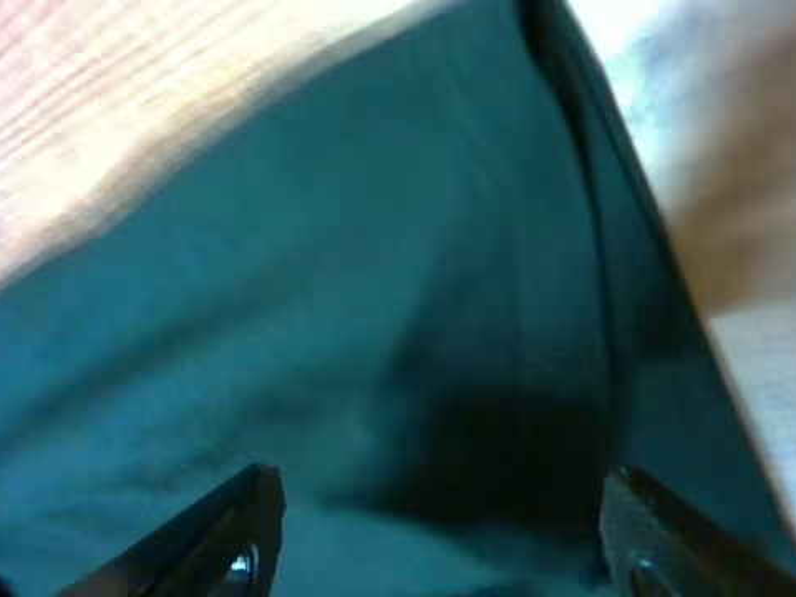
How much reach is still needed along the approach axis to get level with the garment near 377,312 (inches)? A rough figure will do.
2in
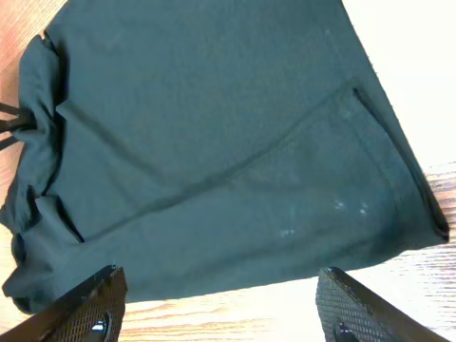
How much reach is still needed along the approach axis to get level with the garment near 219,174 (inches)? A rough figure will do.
7in
